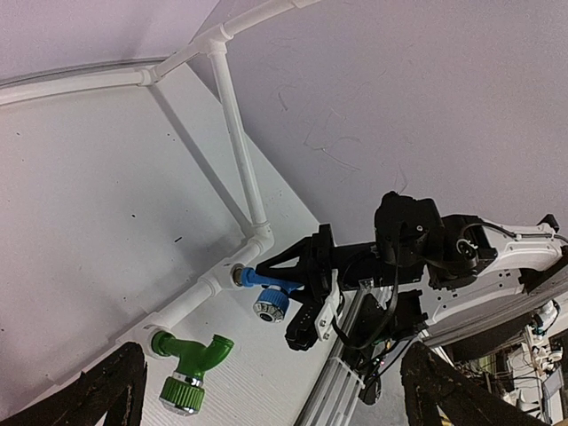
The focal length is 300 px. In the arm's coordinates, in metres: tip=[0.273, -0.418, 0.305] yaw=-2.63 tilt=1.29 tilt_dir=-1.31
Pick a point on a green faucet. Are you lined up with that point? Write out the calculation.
Green faucet: pixel (182, 394)
Going straight down, the gripper lands at: (105, 390)
Gap right in the picture ≈ 0.043 m
Gap up in the picture ≈ 0.005 m
Picture right, in the arm's axes = (cos(yaw), sin(yaw)) = (cos(-2.63), sin(-2.63)) = (-0.872, -0.490)
Picture up, in the arm's axes = (-sin(yaw), cos(yaw)) = (0.490, -0.872)
Move = gap right × picture right + gap up × picture up = 0.043 × (-0.872, -0.490) + 0.005 × (0.490, -0.872) = (-0.035, -0.025) m
New position = tip + move = (0.273, -0.418) + (-0.035, -0.025) = (0.238, -0.443) m
Distance to move = √((-0.035)² + (-0.025)²) = 0.043 m
Lined up (within 0.02 m)? 0.043 ≥ 0.02, so no
